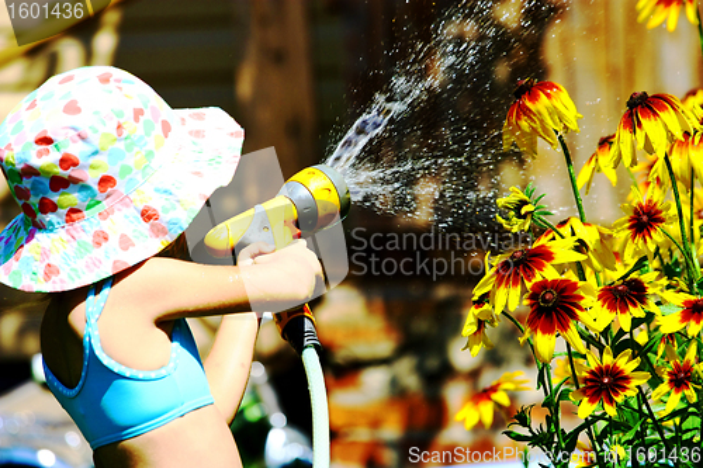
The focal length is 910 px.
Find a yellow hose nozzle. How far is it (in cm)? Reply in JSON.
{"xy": [286, 212], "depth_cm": 102.5}
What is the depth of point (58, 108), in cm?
90.3
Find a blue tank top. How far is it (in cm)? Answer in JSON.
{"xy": [130, 388], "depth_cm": 93.3}
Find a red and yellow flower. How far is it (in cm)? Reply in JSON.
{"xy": [525, 270], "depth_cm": 94.2}
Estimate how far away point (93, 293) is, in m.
0.93
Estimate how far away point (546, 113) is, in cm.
96.3
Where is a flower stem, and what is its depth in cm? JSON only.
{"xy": [681, 218], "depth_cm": 98.6}
